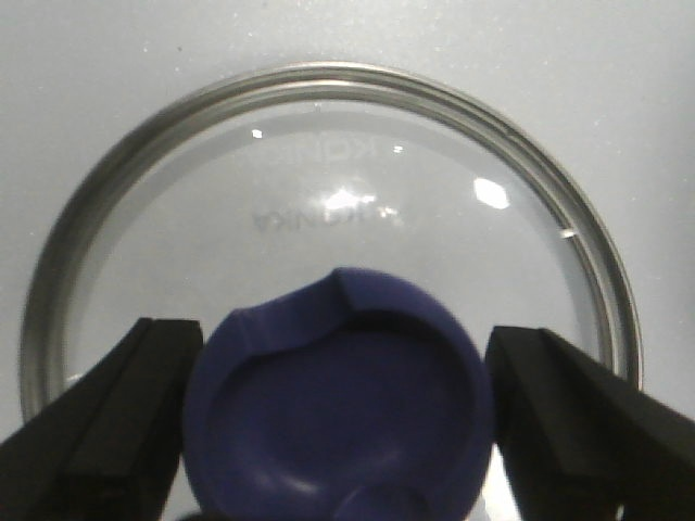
Estimate how far from the lens pixel column 312, row 141 is. Tell me briefly. Looking through the camera, pixel column 312, row 141 is about 16.6 cm away.
In this image, is pixel column 362, row 125 over 7 cm away from the camera? Yes
Measure how far pixel column 66, row 299 and pixel column 198, row 303 are from each other. Tell me briefly. The distance of pixel column 66, row 299 from pixel column 198, row 303 is about 3.9 cm.
what is distance of pixel column 332, row 211 to the camera
Tell me briefly. The camera sees pixel column 332, row 211 at a depth of 16.5 cm.
does pixel column 483, row 317 sit further than 9 cm away from the lens Yes
Quick one: depth of pixel column 198, row 303? Tell me briefly. Pixel column 198, row 303 is at a depth of 16.4 cm.
